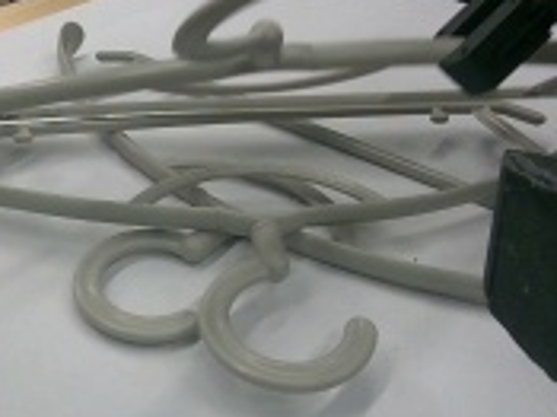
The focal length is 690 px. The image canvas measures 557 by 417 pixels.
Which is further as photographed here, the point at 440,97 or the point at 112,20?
the point at 112,20

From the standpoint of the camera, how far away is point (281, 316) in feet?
0.95

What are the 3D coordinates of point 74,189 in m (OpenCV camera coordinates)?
(-0.106, -0.010, 0.348)

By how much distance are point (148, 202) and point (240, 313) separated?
0.274ft

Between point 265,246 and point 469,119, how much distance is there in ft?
0.60

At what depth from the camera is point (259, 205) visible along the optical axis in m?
0.35

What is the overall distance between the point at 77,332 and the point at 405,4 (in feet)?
1.37

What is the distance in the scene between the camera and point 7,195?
0.32 metres

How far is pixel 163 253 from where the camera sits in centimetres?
31.4

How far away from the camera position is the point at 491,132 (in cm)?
42.1

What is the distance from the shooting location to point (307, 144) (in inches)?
15.71

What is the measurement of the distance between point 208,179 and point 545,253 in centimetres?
27.6

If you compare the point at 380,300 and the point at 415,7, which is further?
the point at 415,7

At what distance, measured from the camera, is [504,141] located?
16.28 inches

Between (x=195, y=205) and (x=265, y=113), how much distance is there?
9.2 centimetres

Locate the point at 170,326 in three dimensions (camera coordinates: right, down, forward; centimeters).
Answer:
(-4.3, 4.6, 27.2)

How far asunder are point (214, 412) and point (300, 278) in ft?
0.26

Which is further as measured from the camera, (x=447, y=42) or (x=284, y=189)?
(x=284, y=189)

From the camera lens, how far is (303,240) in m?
0.32

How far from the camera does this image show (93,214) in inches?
12.61

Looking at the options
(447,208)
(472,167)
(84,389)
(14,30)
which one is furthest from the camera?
(14,30)

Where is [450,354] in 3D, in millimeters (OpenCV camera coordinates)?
(64, 55, 282)

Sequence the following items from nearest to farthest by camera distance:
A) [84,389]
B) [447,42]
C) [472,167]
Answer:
[84,389]
[447,42]
[472,167]
